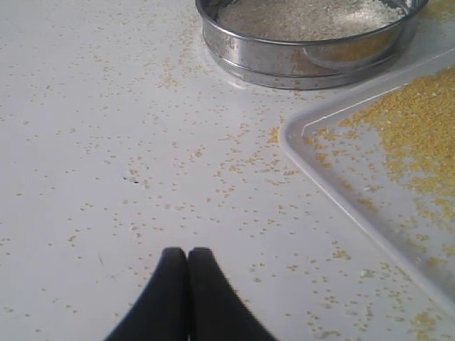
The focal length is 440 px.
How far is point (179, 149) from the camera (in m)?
0.344
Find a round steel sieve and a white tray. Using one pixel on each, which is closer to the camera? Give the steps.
Round steel sieve: at (314, 25), depth ~ 42.7 cm
White tray: at (315, 143), depth ~ 32.4 cm
Compare the depths: 32.4 < 42.7
Closer to the camera: white tray
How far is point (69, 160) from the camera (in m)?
0.351
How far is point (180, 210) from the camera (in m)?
0.300
